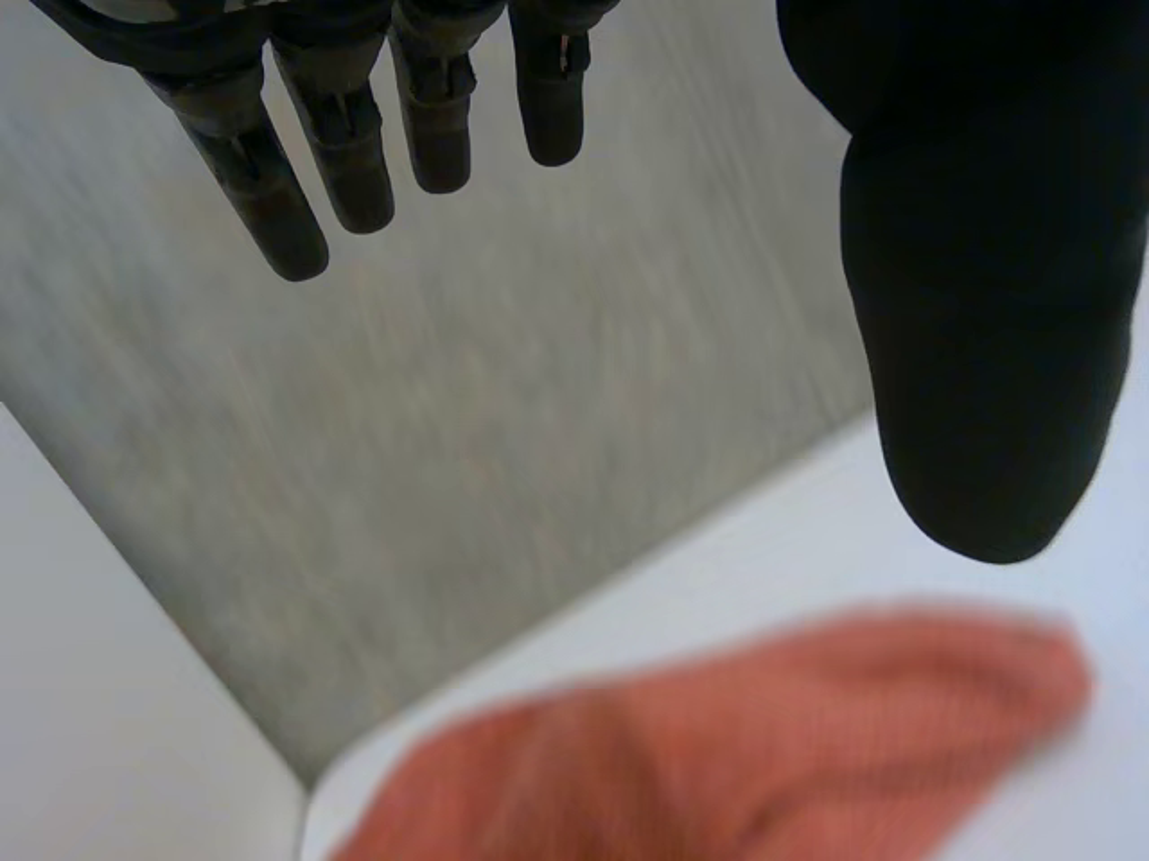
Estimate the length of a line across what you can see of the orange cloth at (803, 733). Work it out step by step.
Physical size ≈ 33.5 cm
Edge pixels: (437, 733), (1063, 733)
Apparent size = 1063 − 437 = 626 px
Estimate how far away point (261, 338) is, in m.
0.522
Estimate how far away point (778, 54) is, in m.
0.589
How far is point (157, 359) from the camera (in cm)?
50.7
